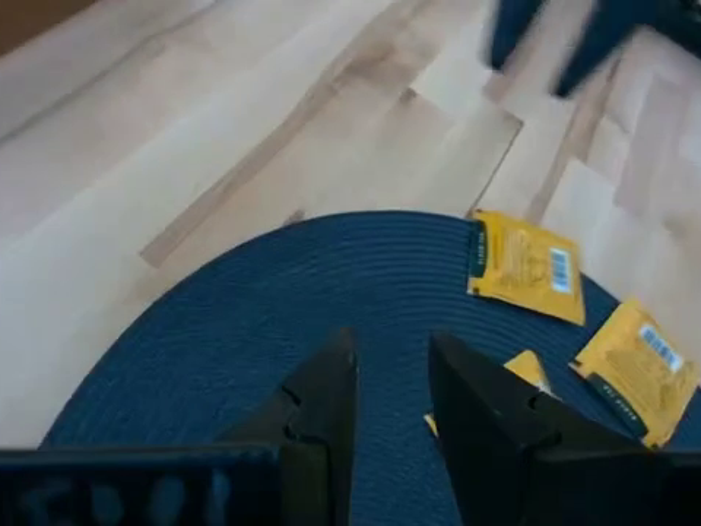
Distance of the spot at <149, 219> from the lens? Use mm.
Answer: Roughly 241 millimetres.
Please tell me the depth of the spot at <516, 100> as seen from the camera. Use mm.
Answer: It's roughly 379 millimetres from the lens.
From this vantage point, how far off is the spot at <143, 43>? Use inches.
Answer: It's 11.6 inches away.
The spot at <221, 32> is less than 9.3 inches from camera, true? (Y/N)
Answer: N
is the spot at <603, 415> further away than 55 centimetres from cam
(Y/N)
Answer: N
